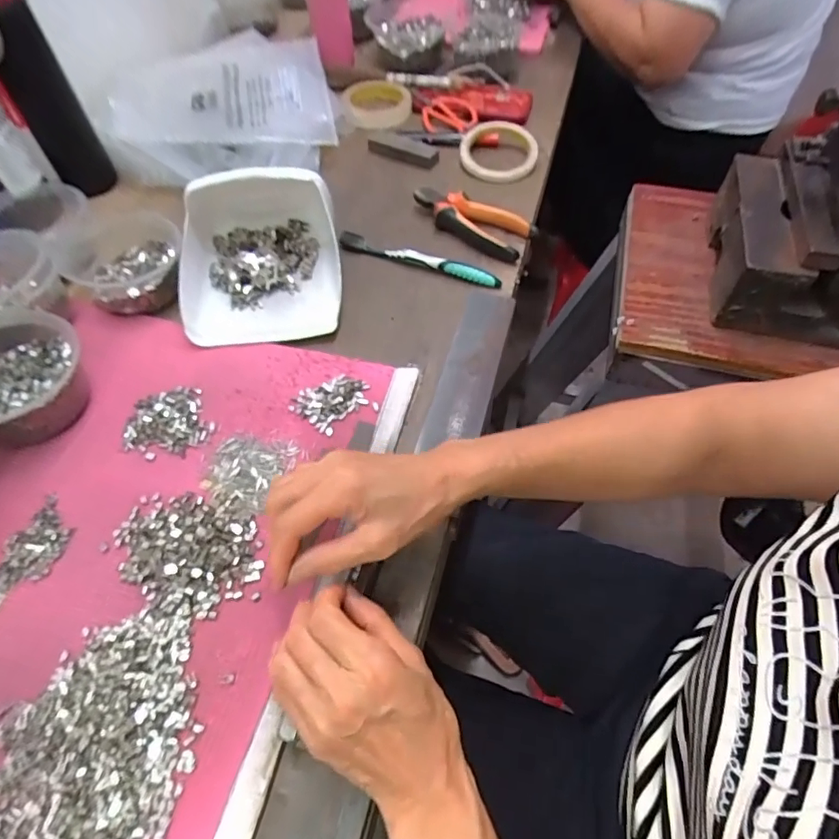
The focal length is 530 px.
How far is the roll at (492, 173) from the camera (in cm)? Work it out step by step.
Edge pixels: (459, 152), (538, 152)
True size across the view ~ 10.6 cm
Size in the image = 538 - 459 = 79 px
Distance from the camera = focal length * true size / size in the image = 530 * 10.6 / 79 = 71.1 cm
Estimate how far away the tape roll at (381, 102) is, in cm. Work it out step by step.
Edge pixels: (342, 105), (411, 105)
True size across the view ~ 10.2 cm
Size in the image = 411 - 342 = 69 px
Distance from the camera = focal length * true size / size in the image = 530 * 10.2 / 69 = 78.3 cm
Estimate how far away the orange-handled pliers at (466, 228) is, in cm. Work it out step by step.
Edge pixels: (415, 190), (535, 235)
True size across the view ~ 14.7 cm
Size in the image = sqrt((535 - 415)**2 + (235 - 190)**2) = 128 px
Distance from the camera = focal length * true size / size in the image = 530 * 14.7 / 128 = 60.9 cm
